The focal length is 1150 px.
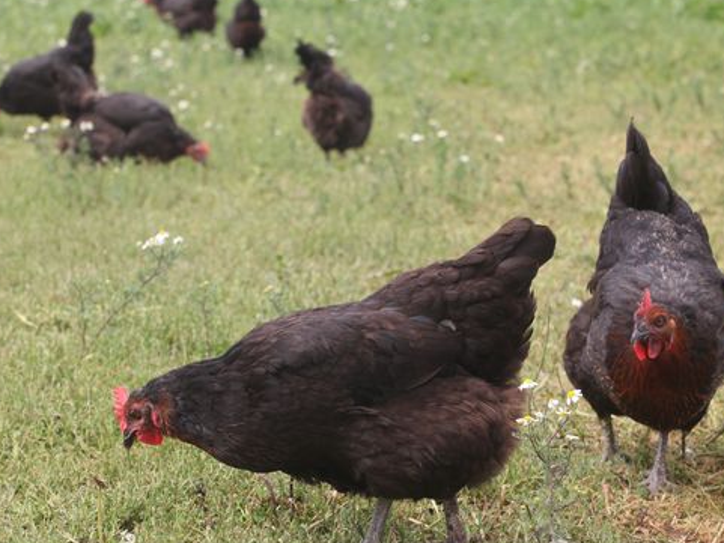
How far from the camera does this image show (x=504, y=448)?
405 centimetres

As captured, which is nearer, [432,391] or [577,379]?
[432,391]

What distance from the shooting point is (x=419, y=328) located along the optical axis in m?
4.07

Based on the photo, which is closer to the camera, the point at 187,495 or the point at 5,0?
the point at 187,495

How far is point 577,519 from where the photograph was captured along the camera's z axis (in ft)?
14.4

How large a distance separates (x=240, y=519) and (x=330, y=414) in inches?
28.0

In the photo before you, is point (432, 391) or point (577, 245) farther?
point (577, 245)

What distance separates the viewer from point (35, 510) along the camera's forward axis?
426cm

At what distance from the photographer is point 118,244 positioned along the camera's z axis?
743 cm

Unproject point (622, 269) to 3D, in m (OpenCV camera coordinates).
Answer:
(1.12, -0.01, 4.96)

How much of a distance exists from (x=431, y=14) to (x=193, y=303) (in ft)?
33.1

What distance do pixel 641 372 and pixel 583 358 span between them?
1.49ft

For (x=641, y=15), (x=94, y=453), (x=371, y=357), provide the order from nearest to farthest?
(x=371, y=357) → (x=94, y=453) → (x=641, y=15)

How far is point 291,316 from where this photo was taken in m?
4.24

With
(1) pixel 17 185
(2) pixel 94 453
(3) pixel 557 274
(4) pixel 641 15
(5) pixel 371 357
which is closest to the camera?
(5) pixel 371 357

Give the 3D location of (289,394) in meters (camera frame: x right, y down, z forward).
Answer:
(-0.24, 0.41, 3.86)

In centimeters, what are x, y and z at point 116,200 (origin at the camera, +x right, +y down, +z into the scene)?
(-178, -51, 834)

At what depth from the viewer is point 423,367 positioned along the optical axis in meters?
4.01

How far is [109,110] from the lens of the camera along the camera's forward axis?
9513mm

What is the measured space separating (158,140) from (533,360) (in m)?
4.57

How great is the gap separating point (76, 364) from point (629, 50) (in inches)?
360

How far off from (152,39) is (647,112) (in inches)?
259

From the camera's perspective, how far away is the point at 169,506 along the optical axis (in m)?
4.34
